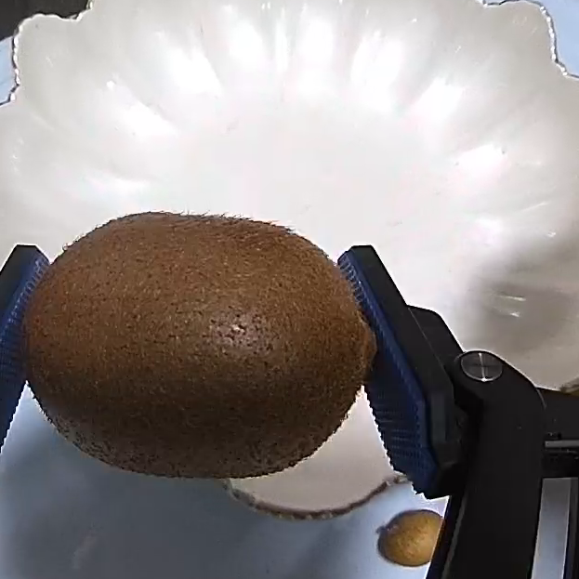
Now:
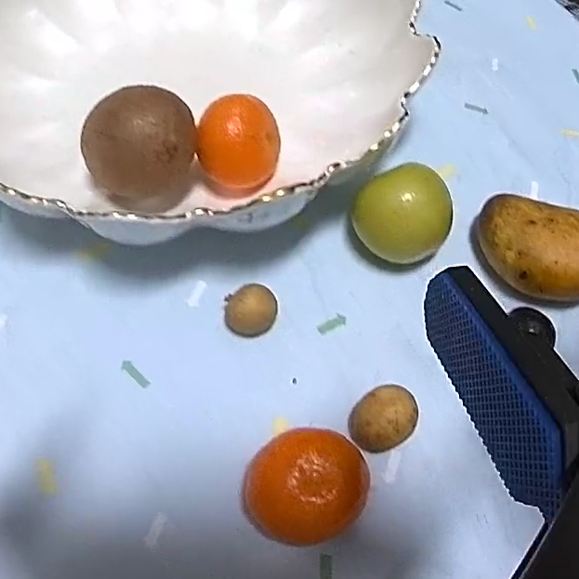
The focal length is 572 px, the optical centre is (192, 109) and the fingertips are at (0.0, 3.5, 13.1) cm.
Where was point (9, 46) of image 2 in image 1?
[73, 127]
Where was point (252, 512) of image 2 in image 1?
out of view
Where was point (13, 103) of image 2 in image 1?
[78, 219]
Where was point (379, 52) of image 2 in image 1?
[563, 175]
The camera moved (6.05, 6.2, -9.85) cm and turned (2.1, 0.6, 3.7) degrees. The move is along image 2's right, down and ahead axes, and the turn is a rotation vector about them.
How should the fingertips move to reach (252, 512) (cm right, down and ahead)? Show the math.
In image 1: out of view, so can't triangulate
Estimated depth ≈ 16.5 cm
Right of the camera ≈ 2.1 cm
Down from the camera ≈ 14.3 cm
From the fingertips = (right, down, depth) - fingertips = (2.1, 14.3, 16.5) - (0.0, 3.5, 13.1) = (2.1, 10.8, 3.4) cm
Between the fingers? no
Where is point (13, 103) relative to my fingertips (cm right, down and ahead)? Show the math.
In image 1: (78, 219)
Lens distortion: small
Corrected for the turn = (78, 219) rotated by (-2.1, -0.6, -3.7) degrees = (79, 249)
Disparity in y = 249 - 103 = 146 px
Pixels from centre = 249 - 109 = 140 px
Depth = (focal length * move down - pixels from centre * move ahead) / disparity = (572 * 6.2 - 140 * (-9.85)) / 146 = (3546.4 - (-1379)) / 146 = 4925.4 / 146 = 33.7 cm
Right of the camera ≈ -10.9 cm
Down from the camera ≈ -0.3 cm
From the fingertips = (right, down, depth) - fingertips = (-10.9, -0.3, 33.7) - (0.0, 3.5, 13.1) = (-10.9, -3.8, 20.6) cm
Between the fingers? no
